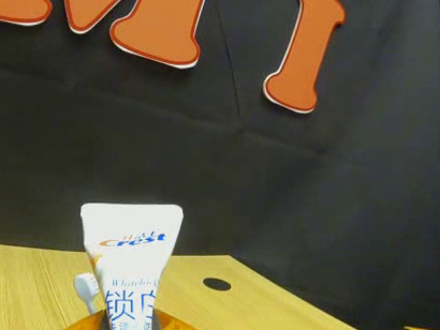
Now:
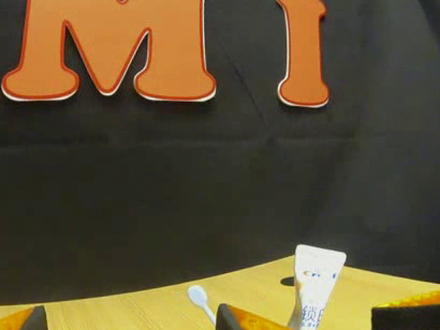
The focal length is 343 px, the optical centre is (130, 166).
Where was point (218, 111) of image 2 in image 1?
[193, 85]
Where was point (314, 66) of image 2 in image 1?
[311, 71]
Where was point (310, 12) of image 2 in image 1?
[327, 16]
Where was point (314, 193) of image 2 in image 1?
[266, 197]
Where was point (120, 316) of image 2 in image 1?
[19, 273]
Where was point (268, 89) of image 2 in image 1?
[254, 78]
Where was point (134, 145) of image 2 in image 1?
[88, 95]
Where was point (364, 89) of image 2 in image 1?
[354, 109]
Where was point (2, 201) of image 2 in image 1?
out of view
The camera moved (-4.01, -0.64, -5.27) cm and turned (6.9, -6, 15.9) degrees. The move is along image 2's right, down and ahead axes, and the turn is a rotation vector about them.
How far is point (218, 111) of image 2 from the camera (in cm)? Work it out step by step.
Same point in image 1: (193, 85)
Lens distortion: too large to triangulate
Estimated depth: about 61.9 cm
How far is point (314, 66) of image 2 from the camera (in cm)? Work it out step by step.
Same point in image 1: (311, 71)
Lens distortion: too large to triangulate
Estimated depth: about 68.3 cm
